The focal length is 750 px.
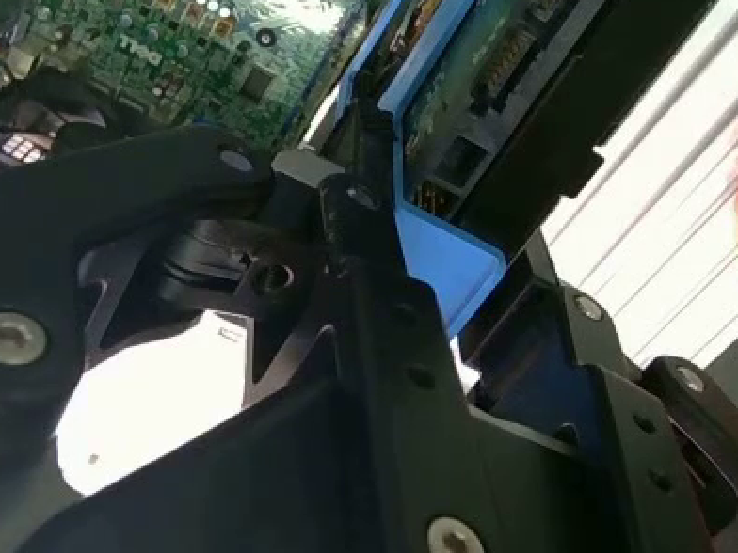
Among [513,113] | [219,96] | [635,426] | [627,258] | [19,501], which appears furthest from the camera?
[627,258]

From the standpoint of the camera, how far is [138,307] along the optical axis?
102mm

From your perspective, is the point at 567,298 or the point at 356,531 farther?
the point at 567,298

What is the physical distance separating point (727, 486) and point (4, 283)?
0.10m

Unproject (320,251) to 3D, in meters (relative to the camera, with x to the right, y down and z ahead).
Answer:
(-0.007, -0.004, 0.110)

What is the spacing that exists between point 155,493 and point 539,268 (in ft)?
0.27

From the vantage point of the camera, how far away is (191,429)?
2.140ft

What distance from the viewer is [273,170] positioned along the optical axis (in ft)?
0.38

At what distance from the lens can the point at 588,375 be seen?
0.10 metres

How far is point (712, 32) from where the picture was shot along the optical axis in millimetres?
439

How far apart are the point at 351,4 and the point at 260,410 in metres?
0.38

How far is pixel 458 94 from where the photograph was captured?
0.12 m

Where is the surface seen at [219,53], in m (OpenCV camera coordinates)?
(-0.089, -0.133, 0.440)

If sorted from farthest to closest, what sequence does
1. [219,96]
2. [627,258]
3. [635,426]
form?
[627,258], [219,96], [635,426]

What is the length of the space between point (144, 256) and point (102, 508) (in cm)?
4.2

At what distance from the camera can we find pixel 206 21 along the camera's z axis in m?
0.43

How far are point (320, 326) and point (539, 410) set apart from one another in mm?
37

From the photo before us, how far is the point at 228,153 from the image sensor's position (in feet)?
0.36

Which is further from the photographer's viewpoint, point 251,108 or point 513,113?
point 251,108

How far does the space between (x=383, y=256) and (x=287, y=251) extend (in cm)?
1.6

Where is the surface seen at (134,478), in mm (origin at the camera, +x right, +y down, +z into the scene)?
(-20, 17, 66)

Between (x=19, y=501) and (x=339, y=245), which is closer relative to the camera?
(x=19, y=501)

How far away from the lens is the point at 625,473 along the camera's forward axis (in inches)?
3.27
